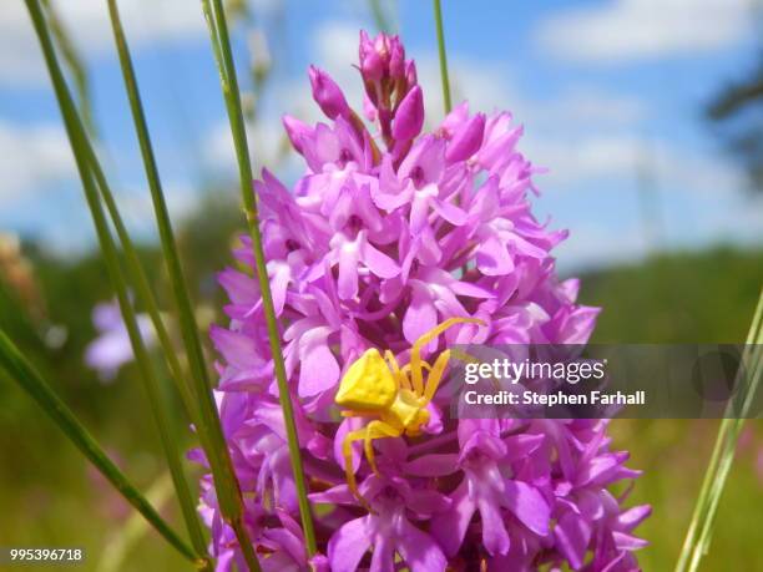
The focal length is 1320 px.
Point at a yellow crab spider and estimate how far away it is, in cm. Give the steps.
Position in the image: (389, 395)
Edge pixels: (344, 470), (451, 318)
Span in pixels = √((451 - 344)² + (470 - 318)²) = 186 px
Actual span ≈ 1.5 cm
Distance from the camera = focal length × actual span / span in pixels = 1320 × 1.5 / 186 = 10.6 cm
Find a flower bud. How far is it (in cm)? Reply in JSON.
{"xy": [409, 116], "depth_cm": 11.9}
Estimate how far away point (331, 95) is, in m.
0.12
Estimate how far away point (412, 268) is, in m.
0.12
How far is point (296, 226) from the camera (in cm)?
11.9
